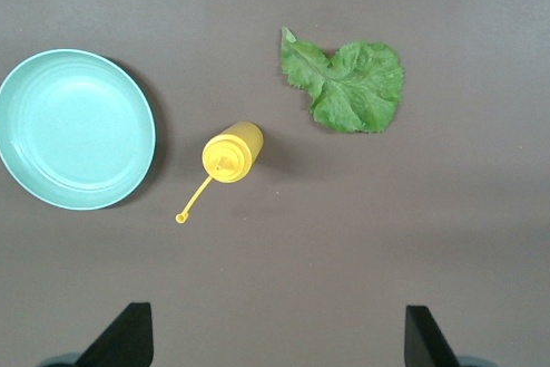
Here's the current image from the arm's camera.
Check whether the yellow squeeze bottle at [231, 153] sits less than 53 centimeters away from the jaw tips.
Yes.
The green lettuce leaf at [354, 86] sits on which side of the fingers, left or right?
Right.
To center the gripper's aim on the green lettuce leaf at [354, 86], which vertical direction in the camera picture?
Up.
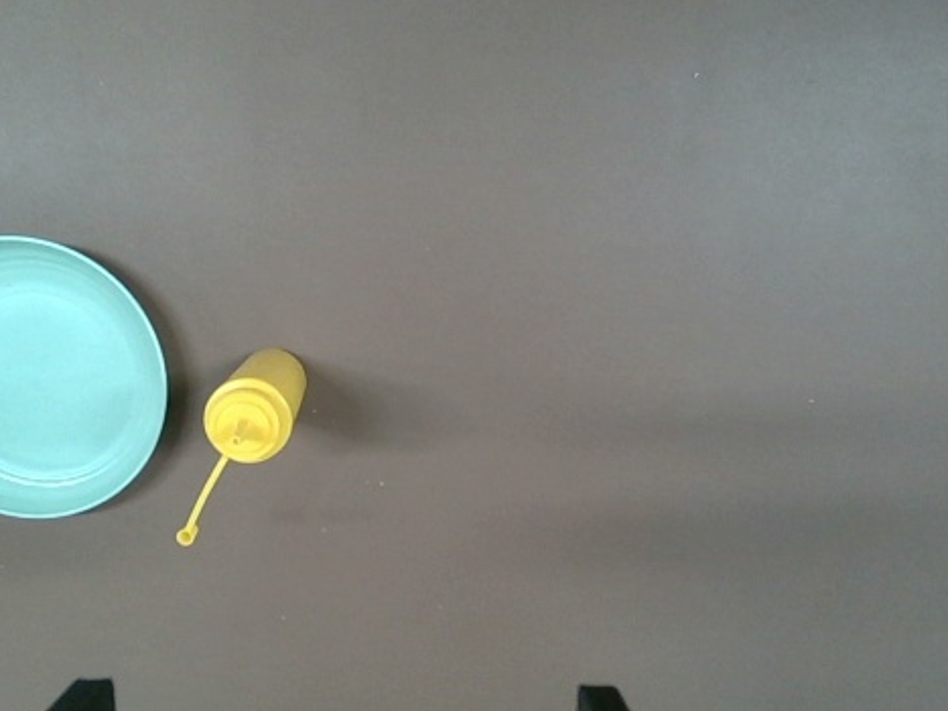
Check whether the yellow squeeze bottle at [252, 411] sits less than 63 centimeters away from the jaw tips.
Yes.
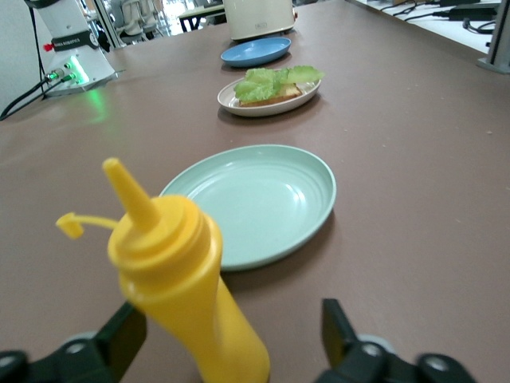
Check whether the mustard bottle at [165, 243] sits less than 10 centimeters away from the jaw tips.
Yes.
